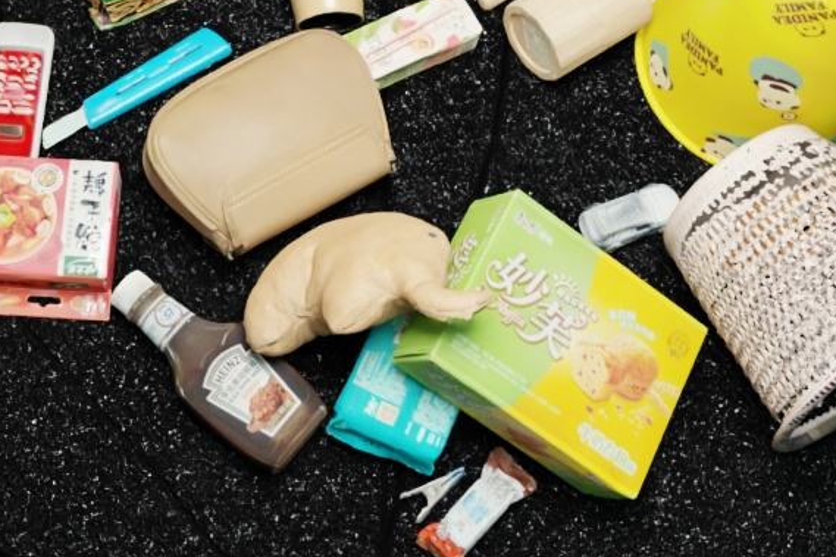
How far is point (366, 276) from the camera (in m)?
1.000
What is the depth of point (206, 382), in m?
1.067
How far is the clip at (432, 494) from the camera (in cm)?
106.8
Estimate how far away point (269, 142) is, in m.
1.087
